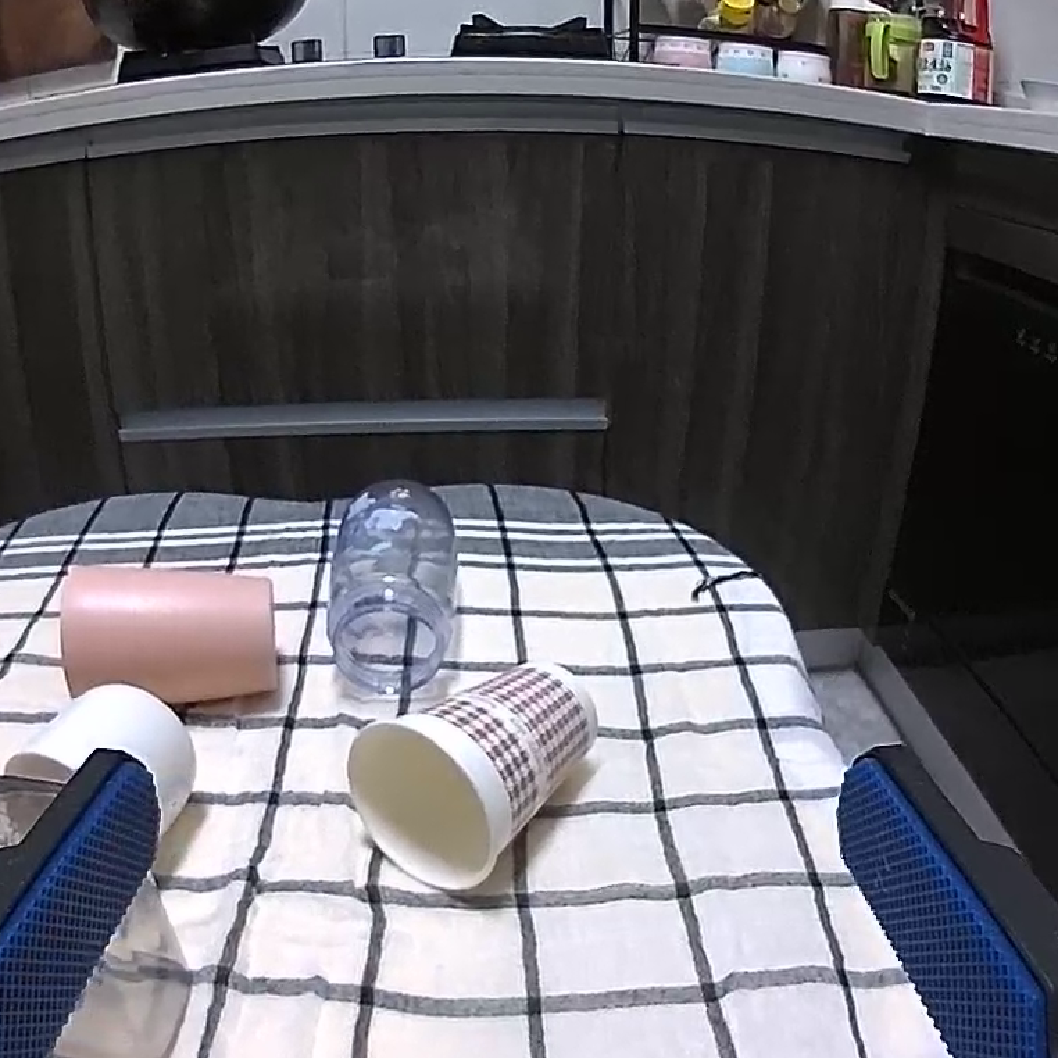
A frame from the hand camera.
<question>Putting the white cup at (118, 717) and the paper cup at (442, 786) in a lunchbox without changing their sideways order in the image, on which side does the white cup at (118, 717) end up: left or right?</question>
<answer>Left.</answer>
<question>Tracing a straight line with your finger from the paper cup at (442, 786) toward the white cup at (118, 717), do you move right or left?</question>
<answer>Left.</answer>
